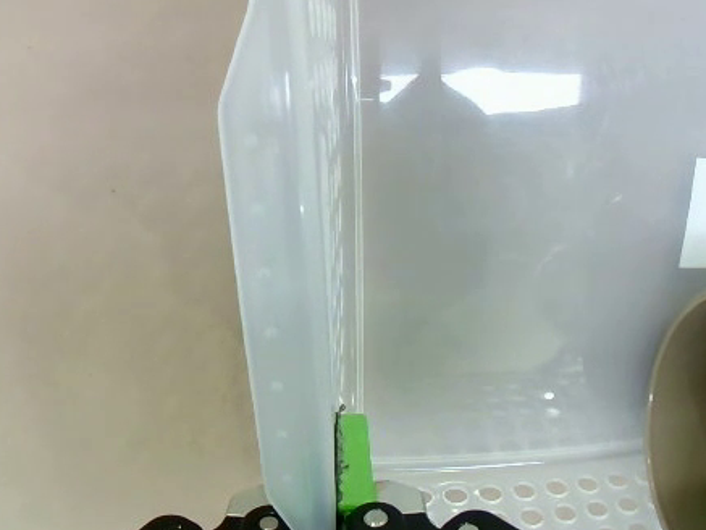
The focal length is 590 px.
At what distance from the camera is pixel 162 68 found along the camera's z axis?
155 millimetres

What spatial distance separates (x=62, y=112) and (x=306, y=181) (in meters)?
0.117

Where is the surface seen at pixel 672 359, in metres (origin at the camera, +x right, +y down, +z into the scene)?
(0.110, 0.031, 0.179)

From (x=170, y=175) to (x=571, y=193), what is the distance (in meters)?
0.118

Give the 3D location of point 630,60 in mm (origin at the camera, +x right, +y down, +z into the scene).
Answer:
(80, -58, 147)

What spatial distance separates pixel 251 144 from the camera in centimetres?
7.9

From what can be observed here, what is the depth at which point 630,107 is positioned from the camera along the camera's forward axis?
15.2cm

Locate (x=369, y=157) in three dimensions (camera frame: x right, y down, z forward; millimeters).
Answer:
(5, -29, 158)

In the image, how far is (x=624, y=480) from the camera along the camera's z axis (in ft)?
0.642

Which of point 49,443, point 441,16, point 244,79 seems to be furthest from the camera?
point 49,443

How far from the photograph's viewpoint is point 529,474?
0.199 m

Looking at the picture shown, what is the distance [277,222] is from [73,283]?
0.425ft

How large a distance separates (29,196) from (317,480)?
0.137 metres

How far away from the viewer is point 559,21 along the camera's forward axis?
0.144m

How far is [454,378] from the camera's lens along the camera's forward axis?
7.27 inches

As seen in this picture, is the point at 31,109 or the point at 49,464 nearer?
the point at 31,109

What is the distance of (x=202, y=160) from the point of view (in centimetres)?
16.5

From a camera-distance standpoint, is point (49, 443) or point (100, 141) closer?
point (100, 141)

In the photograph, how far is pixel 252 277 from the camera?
0.278 ft

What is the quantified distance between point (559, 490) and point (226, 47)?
185 mm

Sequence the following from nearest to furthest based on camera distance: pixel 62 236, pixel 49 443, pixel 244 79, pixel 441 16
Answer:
1. pixel 244 79
2. pixel 441 16
3. pixel 62 236
4. pixel 49 443

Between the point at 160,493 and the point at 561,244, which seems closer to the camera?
the point at 561,244
